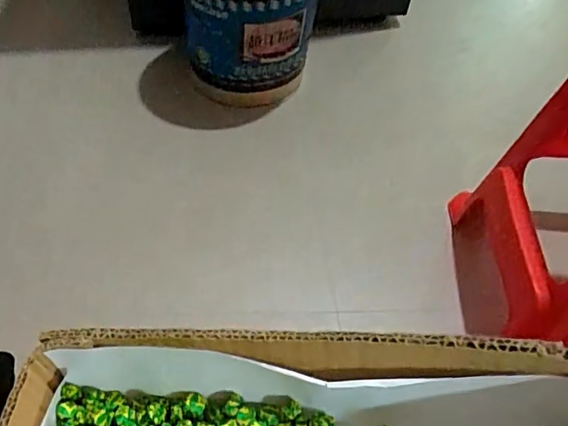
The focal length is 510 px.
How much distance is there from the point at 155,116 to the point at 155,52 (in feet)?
0.469

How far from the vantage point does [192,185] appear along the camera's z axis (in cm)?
93.6

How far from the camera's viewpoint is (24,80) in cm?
107.0

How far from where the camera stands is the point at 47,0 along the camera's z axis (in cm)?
129.7

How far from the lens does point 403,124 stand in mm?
998

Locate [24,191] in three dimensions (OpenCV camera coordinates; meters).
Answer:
(-0.521, -0.045, 0.938)

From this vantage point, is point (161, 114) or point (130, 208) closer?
point (130, 208)

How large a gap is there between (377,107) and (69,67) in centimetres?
66.1

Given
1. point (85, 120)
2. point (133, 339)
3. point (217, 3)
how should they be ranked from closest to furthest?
point (133, 339), point (217, 3), point (85, 120)

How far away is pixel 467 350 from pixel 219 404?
12.8cm

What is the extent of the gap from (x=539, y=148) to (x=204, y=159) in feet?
1.713

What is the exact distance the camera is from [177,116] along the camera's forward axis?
1048 mm

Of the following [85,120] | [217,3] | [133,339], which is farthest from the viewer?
[85,120]

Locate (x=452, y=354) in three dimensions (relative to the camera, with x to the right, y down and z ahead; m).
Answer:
(0.071, 0.063, 0.238)

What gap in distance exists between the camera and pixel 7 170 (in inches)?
37.47

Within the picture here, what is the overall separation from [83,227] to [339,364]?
2.596 ft

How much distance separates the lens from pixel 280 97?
1.005 m

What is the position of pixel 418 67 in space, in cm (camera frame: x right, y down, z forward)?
(24.8, -28.2, 108.0)

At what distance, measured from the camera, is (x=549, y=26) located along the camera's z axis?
4.053 ft

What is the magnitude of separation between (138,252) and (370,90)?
21.50 inches

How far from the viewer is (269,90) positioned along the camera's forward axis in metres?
0.990

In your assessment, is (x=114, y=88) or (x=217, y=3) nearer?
(x=217, y=3)
